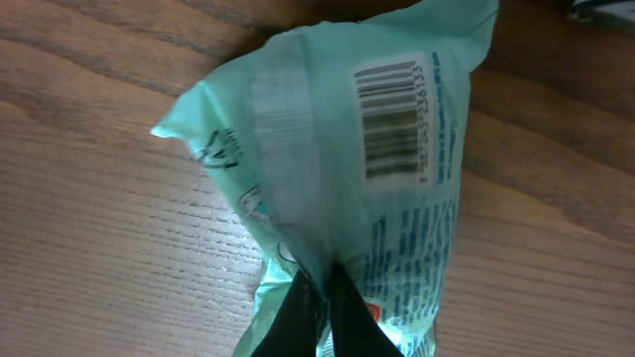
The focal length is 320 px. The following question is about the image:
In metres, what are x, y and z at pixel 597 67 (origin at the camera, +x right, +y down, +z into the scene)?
(0.077, -0.030, 0.086)

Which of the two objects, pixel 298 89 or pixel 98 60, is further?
pixel 98 60

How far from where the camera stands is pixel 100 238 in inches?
4.61

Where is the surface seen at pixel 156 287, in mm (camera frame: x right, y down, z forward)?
(-61, 43, 124)

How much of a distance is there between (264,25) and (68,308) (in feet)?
0.448

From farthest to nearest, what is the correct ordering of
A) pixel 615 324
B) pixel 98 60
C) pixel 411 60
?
pixel 615 324 → pixel 98 60 → pixel 411 60

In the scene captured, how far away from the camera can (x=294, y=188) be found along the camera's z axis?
0.080 metres

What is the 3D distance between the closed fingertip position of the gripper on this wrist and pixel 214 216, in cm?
4.3

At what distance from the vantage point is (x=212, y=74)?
7.9cm

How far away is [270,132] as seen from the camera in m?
0.076

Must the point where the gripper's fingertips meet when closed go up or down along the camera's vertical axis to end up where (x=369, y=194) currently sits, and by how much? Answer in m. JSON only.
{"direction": "up", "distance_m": 0.030}

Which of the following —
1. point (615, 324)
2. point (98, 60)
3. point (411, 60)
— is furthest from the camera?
point (615, 324)

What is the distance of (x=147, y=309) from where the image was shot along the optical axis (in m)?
0.128

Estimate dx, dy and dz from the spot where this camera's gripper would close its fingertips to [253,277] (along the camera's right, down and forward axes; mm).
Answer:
(-22, 2, 24)

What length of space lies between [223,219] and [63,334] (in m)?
0.096

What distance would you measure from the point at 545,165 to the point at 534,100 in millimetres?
21

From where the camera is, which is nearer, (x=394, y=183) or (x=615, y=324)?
(x=394, y=183)

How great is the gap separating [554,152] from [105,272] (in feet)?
0.527

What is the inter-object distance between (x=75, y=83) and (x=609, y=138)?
0.160 m

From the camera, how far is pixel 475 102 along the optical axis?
0.301 ft

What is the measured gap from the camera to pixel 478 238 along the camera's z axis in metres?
0.107

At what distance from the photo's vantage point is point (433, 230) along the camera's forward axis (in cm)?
8.7

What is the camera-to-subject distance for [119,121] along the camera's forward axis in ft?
0.330

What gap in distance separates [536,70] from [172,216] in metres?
0.121

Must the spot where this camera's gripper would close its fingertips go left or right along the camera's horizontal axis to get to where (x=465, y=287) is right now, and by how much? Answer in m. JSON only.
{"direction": "right", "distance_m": 0.054}

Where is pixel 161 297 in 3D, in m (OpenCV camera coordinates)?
(-0.060, 0.048, 0.126)

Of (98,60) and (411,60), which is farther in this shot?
(98,60)
